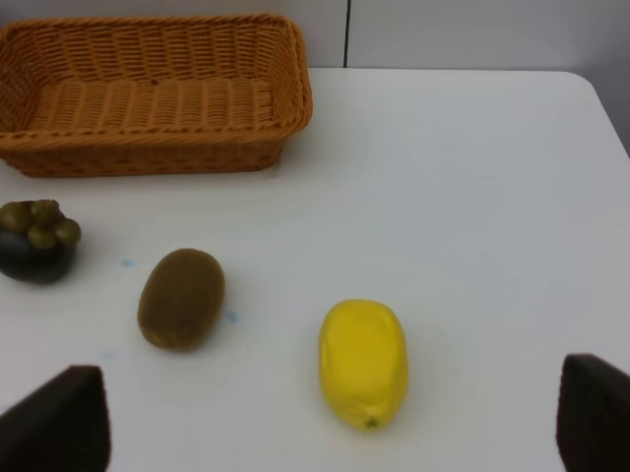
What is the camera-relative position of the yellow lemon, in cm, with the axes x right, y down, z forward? (3.1, 8.0, 35.7)
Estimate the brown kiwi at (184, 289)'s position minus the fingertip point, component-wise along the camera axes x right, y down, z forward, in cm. (-9.5, 0.4, 29.6)
